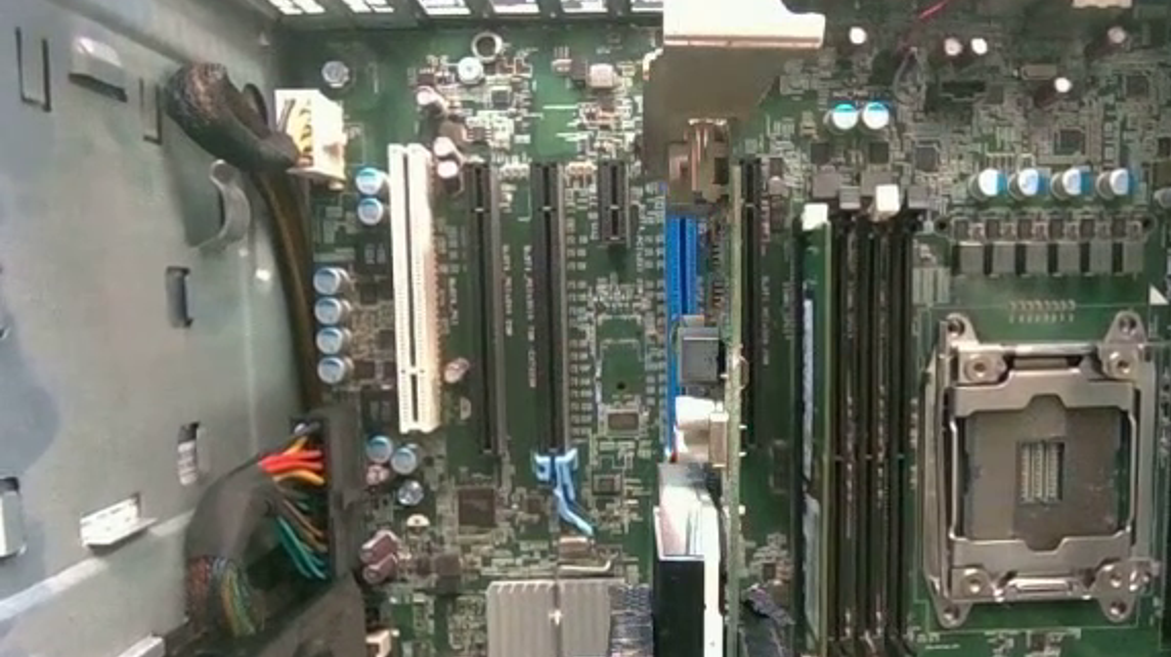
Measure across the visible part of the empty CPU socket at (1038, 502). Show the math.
Actual span ≈ 8.3 cm
Edges: (1035, 344), (1041, 600)
Span in the image = √((1041 - 1035)² + (600 - 344)²) = 256 px
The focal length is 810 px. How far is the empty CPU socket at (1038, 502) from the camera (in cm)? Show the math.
Distance from the camera = focal length × actual span / span in the image = 810 × 8.3 / 256 = 26.3 cm
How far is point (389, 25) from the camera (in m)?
0.243
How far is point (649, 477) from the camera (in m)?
0.258
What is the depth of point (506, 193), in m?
0.250
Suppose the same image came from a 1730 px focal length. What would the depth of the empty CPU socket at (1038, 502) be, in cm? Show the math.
Distance from the camera = focal length × actual span / span in the image = 1730 × 8.3 / 256 = 56.1 cm
